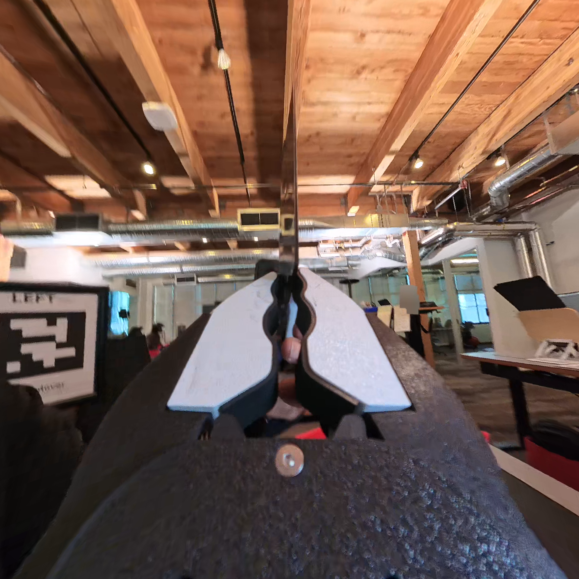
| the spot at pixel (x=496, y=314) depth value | 4.41 m |
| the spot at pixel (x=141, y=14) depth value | 1.86 m |
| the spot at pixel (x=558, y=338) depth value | 1.59 m |
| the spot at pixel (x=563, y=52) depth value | 2.22 m |
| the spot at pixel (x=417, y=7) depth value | 1.91 m |
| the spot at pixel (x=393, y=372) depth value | 0.07 m |
